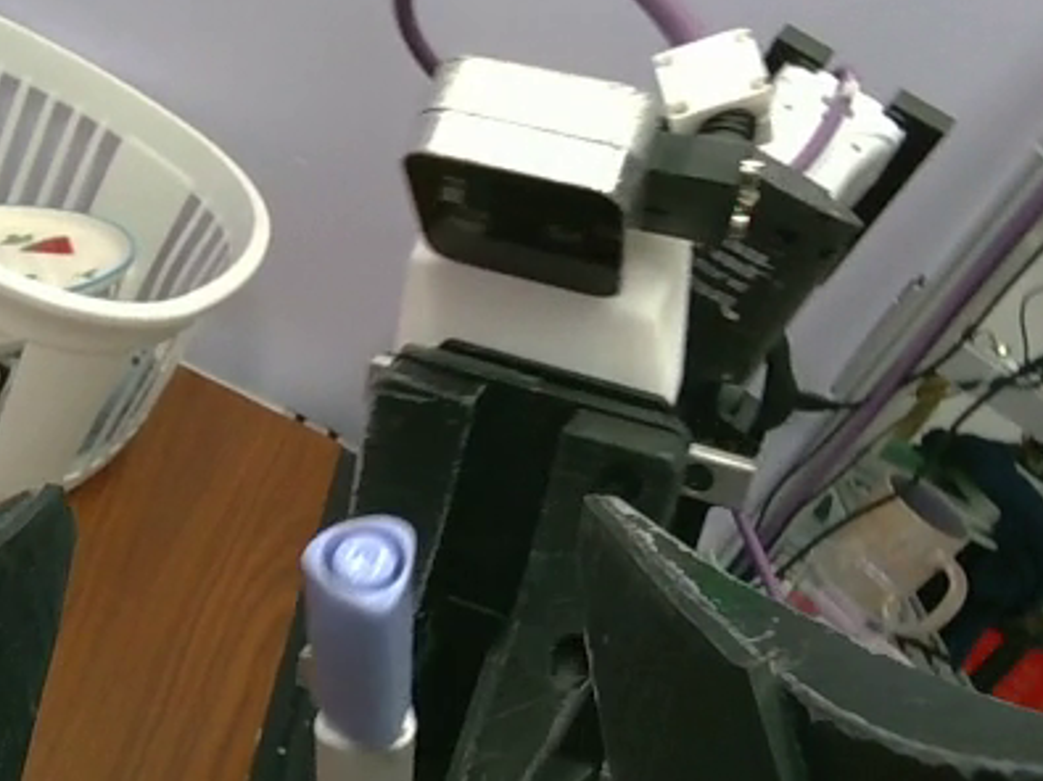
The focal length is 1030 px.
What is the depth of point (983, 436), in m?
1.289
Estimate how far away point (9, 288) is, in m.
0.467
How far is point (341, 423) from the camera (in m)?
0.865
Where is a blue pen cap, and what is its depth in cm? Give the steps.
Position in the image: (355, 568)
Edges: (307, 631), (410, 631)
Size in the image = 410 − 307 = 103 px
Actual size ≈ 1.2 cm
Distance = focal length × actual size ÷ size in the image = 1030 × 1.2 ÷ 103 = 12.0 cm
